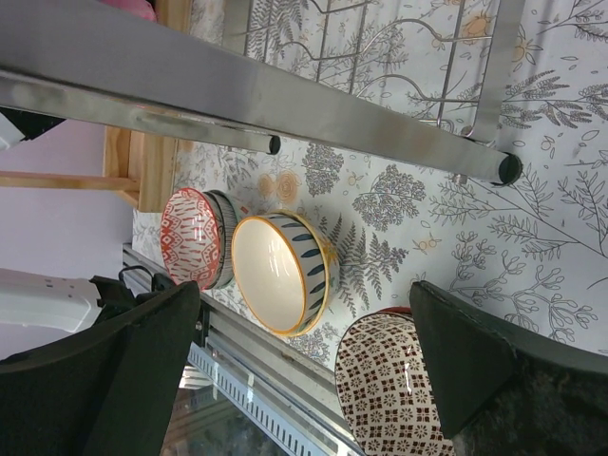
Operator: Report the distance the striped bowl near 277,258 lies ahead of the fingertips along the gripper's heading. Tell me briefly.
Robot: 143 millimetres more.
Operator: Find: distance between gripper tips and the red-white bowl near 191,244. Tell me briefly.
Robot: Close to 355 millimetres.
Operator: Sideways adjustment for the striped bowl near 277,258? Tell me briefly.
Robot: 30 millimetres to the left or so.
